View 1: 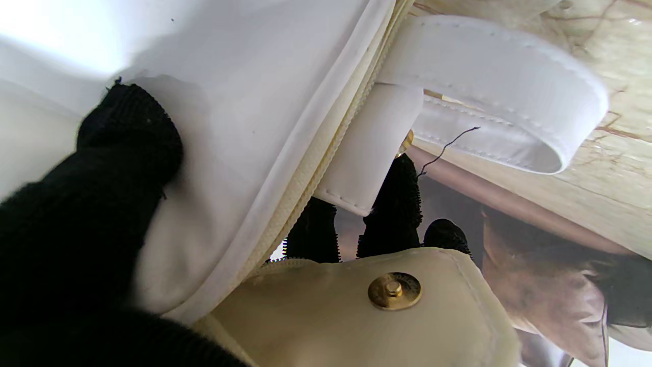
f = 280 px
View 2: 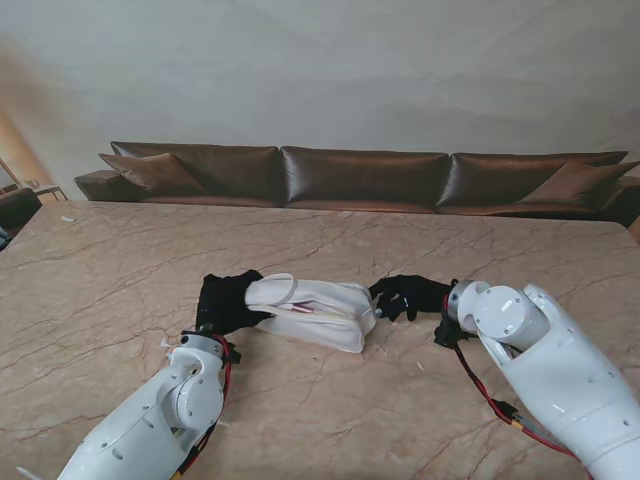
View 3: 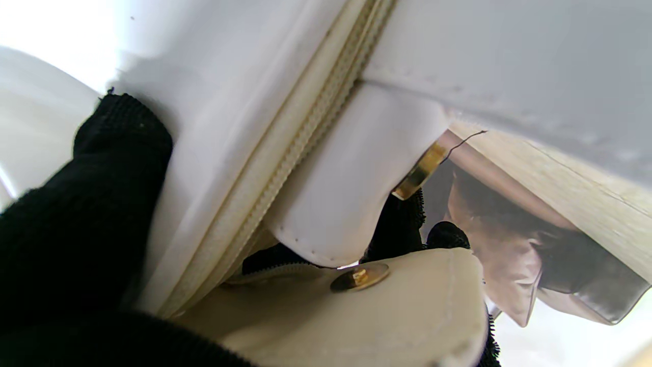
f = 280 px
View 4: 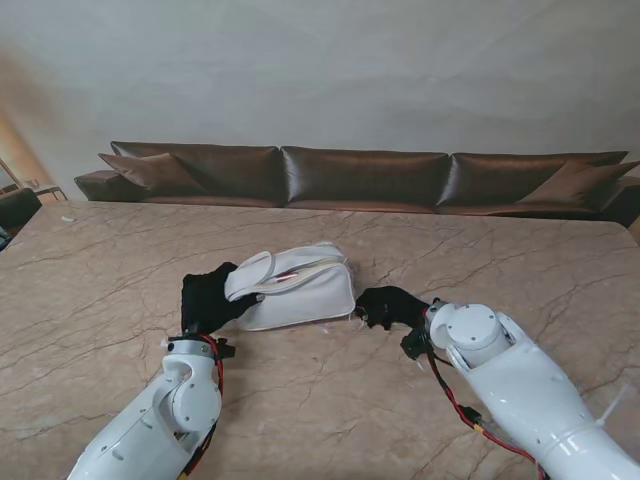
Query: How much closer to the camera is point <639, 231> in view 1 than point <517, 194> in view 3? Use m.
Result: 0.147 m.
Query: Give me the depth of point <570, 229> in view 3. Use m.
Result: 0.425 m.
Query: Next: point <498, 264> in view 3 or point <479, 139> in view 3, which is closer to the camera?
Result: Point <479, 139> in view 3.
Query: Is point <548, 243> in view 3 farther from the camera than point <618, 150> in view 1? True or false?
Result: True.
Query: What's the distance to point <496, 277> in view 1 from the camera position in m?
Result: 0.408 m.
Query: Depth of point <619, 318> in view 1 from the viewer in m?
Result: 0.383 m.
